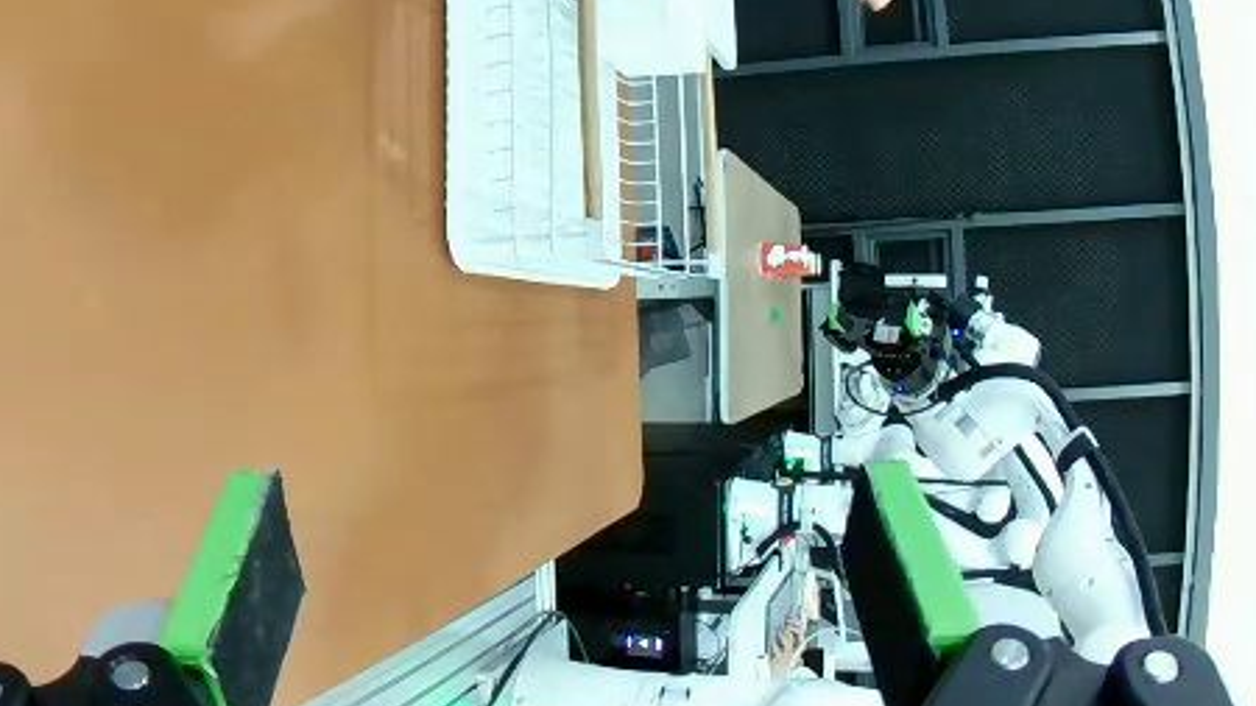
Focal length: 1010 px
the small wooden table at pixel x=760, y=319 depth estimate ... 246 cm
